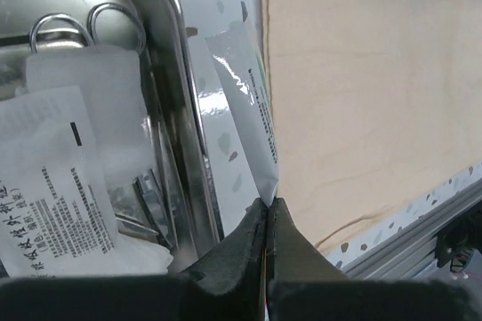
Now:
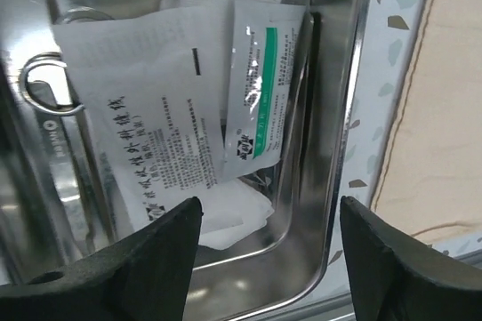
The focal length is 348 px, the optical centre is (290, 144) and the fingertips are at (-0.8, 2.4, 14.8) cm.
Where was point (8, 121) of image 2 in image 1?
out of view
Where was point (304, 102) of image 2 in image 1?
[170, 148]
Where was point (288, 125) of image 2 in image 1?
[166, 172]
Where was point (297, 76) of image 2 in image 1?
[157, 126]
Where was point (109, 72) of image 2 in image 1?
out of view
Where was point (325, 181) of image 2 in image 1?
[208, 216]
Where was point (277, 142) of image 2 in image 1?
[157, 191]
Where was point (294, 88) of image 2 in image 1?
[158, 138]
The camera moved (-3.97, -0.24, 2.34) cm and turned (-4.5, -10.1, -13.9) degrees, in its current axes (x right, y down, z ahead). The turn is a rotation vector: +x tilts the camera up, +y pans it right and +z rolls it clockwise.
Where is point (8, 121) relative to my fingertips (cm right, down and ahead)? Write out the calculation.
In image 1: out of view, so can't triangulate
Depth by eye ≈ 15.4 cm
Right of the camera ≈ -12.7 cm
Down from the camera ≈ -1.0 cm
Offset = (right, down, depth) - fingertips = (-12.7, -1.0, 15.4) - (-0.8, 2.4, 14.8) = (-11.9, -3.4, 0.6) cm
Would closing now pinch that exact spot? no
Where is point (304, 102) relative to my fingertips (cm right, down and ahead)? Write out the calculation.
In image 1: (170, 148)
Lens distortion: small
Without the rotation = (170, 148) rotated by (4.5, 10.1, 13.9) degrees = (240, 101)
Disparity in x = 240 - 304 = -64 px
Pixels from centre = 240 - 290 = -50 px
Depth = (focal length · move right - pixels from centre · move ahead) / disparity = (348 · (-3.97) - (-50) · 2.34) / (-64) = (-1381.56 - (-117)) / (-64) = -1264.56 / (-64) = 19.8 cm
Right of the camera = (x - centre x) · depth / focal length = (304 - 290) · 19.8 / 348 = 0.8 cm
Down from the camera = (y - centre y) · depth / focal length = (102 - 144) · 19.8 / 348 = -2.4 cm
Offset = (right, down, depth) - fingertips = (0.8, -2.4, 19.8) - (-0.8, 2.4, 14.8) = (1.6, -4.8, 5.0) cm
Would closing now pinch that exact spot? no
